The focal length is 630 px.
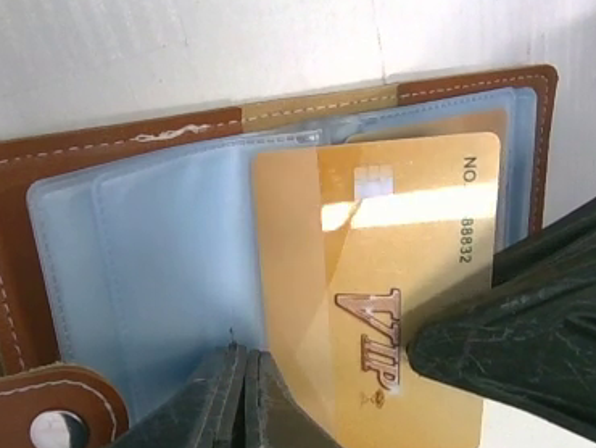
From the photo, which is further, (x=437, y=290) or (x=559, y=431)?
(x=559, y=431)

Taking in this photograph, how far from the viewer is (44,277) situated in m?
0.116

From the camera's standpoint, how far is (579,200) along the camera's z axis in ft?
0.708

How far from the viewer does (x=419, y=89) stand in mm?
163

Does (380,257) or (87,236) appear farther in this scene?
(380,257)

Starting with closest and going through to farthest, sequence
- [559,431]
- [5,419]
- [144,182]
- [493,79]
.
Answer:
[5,419] → [144,182] → [493,79] → [559,431]

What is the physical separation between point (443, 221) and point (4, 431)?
101 millimetres

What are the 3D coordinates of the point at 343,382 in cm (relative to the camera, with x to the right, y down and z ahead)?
(1.1, 4.0, 15.6)

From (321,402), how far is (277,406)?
0.194 ft

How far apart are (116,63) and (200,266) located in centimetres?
4.4

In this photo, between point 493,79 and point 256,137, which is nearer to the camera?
point 256,137

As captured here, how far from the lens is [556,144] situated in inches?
7.91

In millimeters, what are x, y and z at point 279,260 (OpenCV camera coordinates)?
(-4, 8, 145)

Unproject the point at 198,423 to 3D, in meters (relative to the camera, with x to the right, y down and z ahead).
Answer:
(-0.015, 0.030, 0.092)

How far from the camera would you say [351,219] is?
0.144m

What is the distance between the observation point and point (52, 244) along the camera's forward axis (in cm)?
11.5

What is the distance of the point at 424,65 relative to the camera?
0.165 metres

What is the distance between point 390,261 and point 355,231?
0.011 metres

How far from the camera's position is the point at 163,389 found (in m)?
0.137

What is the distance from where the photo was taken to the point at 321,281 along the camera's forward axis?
0.484 feet

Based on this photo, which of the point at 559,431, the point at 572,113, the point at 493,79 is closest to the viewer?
the point at 493,79

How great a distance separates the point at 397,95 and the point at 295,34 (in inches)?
1.24

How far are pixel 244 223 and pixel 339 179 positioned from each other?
0.023m
